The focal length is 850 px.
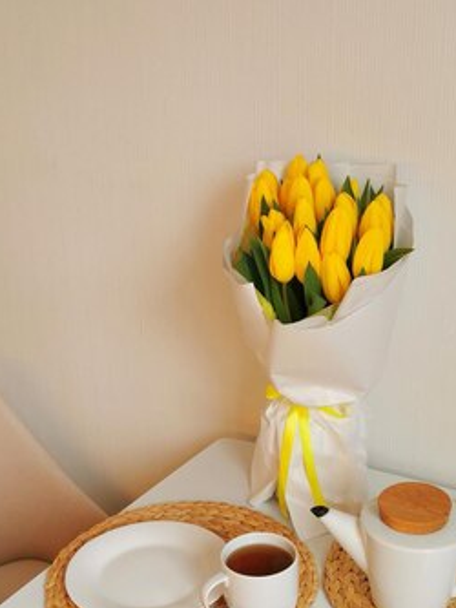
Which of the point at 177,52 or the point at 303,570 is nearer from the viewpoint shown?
the point at 303,570

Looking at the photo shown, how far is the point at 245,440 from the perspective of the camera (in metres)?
1.30

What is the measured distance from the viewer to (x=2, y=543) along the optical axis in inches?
54.3

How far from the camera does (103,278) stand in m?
1.35

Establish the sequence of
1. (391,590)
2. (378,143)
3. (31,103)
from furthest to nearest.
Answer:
(31,103)
(378,143)
(391,590)

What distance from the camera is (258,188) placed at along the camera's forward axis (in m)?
1.02

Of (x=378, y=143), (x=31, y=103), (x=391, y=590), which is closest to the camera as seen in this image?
(x=391, y=590)

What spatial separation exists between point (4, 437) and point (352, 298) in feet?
2.35

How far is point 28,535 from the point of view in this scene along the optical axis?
1.38m

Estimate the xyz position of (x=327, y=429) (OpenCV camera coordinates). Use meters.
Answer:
(0.12, 0.15, 1.00)

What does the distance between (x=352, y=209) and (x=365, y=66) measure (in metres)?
0.20

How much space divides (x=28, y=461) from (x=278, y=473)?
20.2 inches

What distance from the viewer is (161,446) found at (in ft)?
4.59

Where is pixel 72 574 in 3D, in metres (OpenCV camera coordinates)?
(-0.18, 0.31, 0.94)

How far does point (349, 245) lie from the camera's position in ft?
3.12

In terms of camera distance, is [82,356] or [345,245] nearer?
[345,245]

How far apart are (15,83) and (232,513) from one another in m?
0.74

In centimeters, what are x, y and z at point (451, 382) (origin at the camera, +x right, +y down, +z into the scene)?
(29, 10, 110)

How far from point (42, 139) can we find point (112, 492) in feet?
2.02

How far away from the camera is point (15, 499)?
4.51ft

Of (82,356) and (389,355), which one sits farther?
(82,356)

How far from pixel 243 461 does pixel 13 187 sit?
58 centimetres

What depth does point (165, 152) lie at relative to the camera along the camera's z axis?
1228mm
